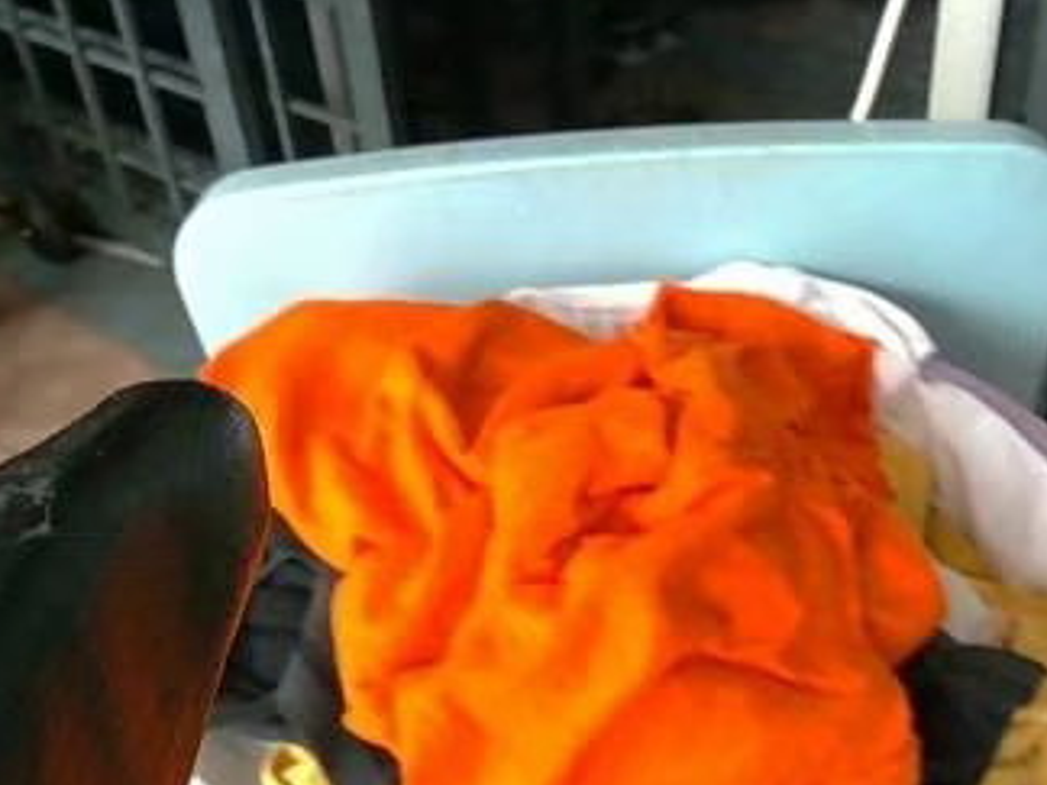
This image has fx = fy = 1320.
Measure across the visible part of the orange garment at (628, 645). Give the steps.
Real size ≈ 16.4 cm
Opposite edges: (357, 730), (924, 553)
Size in the image = √((924 − 357)² + (730 − 553)²) = 594 px
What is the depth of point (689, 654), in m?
0.309
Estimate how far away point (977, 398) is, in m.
0.477
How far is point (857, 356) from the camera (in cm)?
49.4
